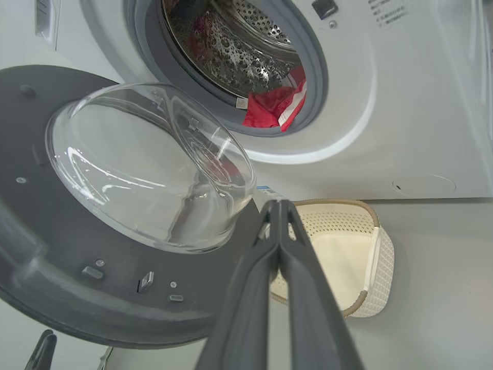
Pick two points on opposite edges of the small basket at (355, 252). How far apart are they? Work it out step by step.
True size ≈ 21.2 cm
Edge pixels: (332, 199), (381, 310)
Size in pixels = √((381 − 332)² + (310 − 199)²) = 121 px
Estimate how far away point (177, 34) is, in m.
0.447
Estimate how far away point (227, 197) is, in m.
0.325
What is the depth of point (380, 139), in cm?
37.9
